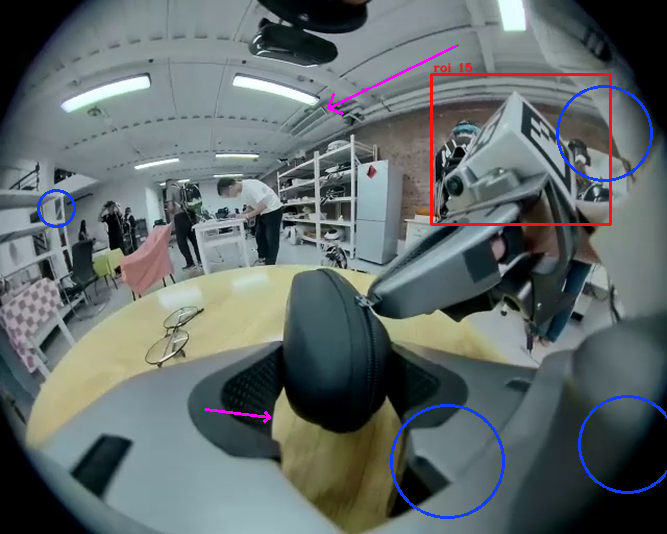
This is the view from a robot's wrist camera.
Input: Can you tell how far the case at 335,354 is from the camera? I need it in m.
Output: Around 0.07 m
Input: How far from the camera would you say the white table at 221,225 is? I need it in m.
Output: Around 1.50 m
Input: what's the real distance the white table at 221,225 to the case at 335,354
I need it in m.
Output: Around 1.94 m
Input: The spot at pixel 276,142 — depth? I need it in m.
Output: Around 3.70 m
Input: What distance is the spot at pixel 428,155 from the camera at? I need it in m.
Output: Around 1.82 m
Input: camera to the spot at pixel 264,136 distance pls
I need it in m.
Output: Around 3.18 m
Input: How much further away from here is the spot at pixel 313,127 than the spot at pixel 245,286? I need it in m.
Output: Around 2.29 m
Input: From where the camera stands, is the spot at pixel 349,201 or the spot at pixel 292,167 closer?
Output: The spot at pixel 349,201
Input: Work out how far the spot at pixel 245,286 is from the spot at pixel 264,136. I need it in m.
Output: Around 4.76 m
